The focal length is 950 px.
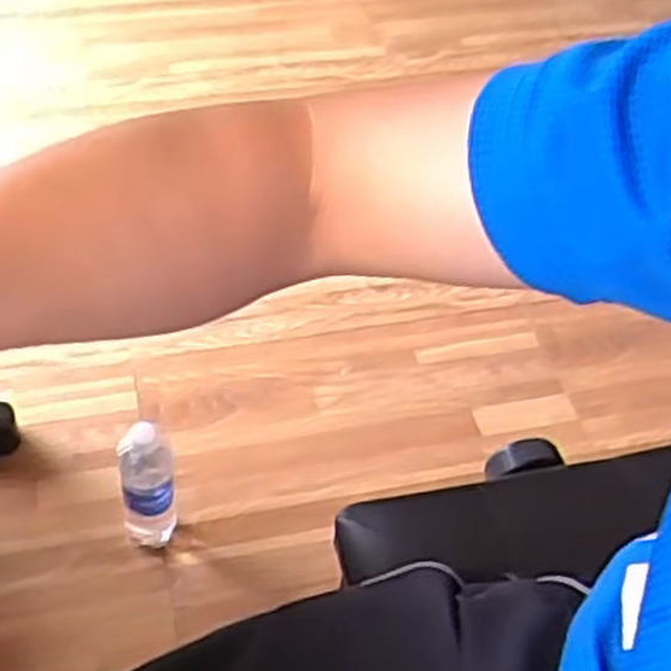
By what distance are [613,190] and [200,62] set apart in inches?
62.11

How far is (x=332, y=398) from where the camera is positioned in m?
1.32

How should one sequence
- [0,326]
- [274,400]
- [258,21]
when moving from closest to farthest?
[0,326], [274,400], [258,21]

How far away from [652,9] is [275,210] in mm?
2008

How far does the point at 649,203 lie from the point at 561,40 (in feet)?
5.99

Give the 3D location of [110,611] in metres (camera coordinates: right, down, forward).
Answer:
(-0.268, 0.328, 1.128)

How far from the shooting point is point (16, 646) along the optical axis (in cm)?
108.7

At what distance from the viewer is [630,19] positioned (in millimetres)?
2102

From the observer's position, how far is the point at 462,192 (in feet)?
1.12

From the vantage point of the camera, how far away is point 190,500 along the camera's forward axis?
4.007ft

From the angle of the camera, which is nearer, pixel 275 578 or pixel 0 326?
pixel 0 326

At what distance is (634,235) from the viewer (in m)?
0.31

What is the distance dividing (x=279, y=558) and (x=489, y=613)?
679 mm

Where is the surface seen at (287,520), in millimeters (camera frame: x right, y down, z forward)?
(-62, 236, 1222)

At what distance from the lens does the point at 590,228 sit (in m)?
0.32

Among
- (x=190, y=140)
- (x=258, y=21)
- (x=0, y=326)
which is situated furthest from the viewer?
(x=258, y=21)

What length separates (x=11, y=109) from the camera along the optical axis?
1.63 metres

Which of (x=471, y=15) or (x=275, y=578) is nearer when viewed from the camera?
(x=275, y=578)

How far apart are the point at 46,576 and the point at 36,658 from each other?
0.318 feet

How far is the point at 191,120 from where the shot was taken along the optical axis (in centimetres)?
35.5

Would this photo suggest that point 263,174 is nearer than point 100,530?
Yes

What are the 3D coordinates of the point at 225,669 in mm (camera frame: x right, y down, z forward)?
(-67, 201, 579)

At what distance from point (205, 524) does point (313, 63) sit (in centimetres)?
99.2
